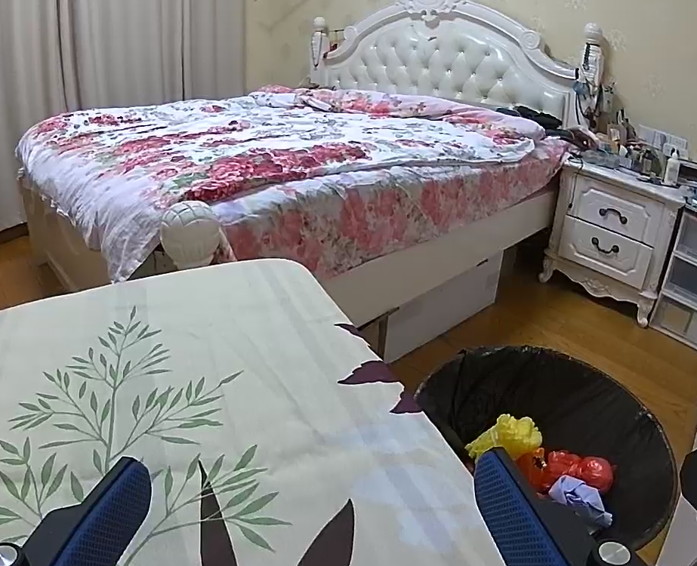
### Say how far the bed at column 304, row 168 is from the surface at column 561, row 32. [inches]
Roughly 72.6 inches.

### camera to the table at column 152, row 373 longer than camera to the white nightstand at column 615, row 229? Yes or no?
No.

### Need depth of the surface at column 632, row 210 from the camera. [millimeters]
Roughly 1582 millimeters.

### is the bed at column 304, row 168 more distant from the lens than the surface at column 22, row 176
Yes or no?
No.

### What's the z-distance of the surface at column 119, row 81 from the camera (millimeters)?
Roughly 2554 millimeters.

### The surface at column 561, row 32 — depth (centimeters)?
Roughly 190.3 centimeters.

